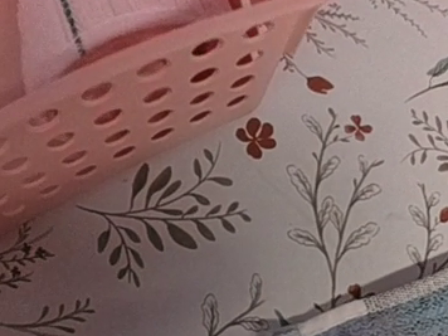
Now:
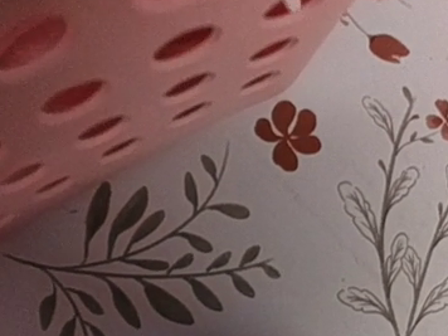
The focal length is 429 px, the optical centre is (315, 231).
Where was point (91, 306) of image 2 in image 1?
[132, 237]
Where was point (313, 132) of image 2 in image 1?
[271, 136]
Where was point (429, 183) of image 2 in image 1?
[347, 166]
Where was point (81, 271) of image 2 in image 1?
[127, 215]
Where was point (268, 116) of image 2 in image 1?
[244, 127]
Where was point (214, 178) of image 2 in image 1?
[211, 162]
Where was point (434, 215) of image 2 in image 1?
[351, 186]
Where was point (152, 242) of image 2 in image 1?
[173, 198]
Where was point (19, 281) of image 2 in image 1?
[85, 222]
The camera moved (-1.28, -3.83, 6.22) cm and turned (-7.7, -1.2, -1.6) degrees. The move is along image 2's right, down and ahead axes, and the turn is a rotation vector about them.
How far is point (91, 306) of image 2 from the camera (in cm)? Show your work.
Match in image 1: (132, 237)
Lens distortion: too large to triangulate
Estimated depth ≈ 9.2 cm
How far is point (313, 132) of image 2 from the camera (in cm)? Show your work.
Match in image 1: (271, 136)
Lens distortion: small
Corrected for the turn = (271, 136) rotated by (7.7, 1.2, 1.6) degrees = (282, 72)
Shift in y = 72 − 132 = -60 px
Pixels from centre = 72 − 231 = -159 px
Depth = (focal length × move down − pixels from centre × move ahead) / shift = (429 × (-3.83) − (-159) × 6.22) / (-60) = (-1643.07 − (-988.98)) / (-60) = -654.09 / (-60) = 10.9 cm
